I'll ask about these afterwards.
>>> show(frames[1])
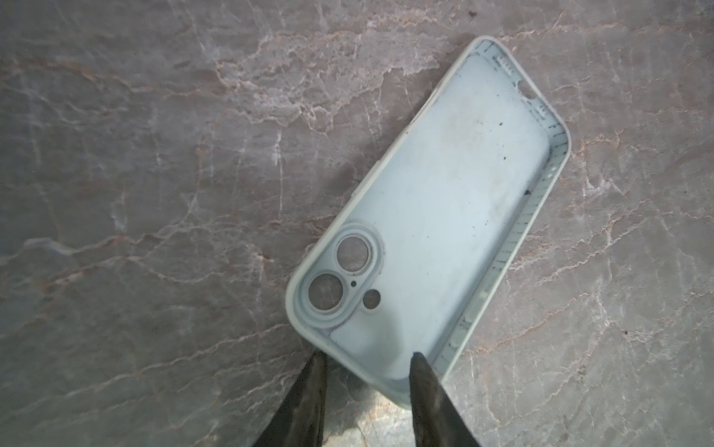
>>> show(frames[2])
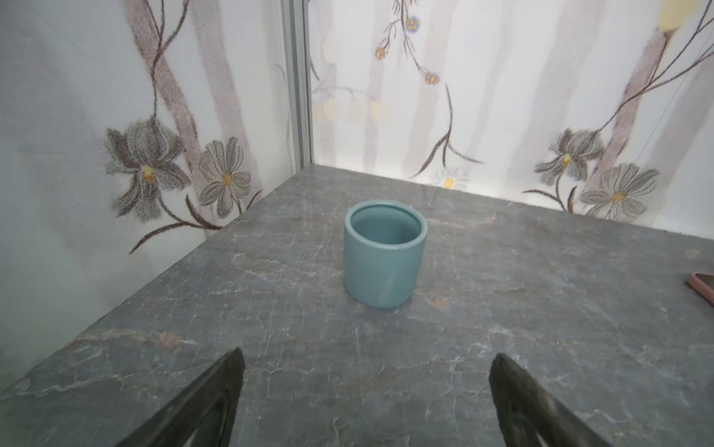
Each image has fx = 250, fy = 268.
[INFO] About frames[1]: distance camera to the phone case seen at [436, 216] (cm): 11.7
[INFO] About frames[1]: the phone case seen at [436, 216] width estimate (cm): 8.3
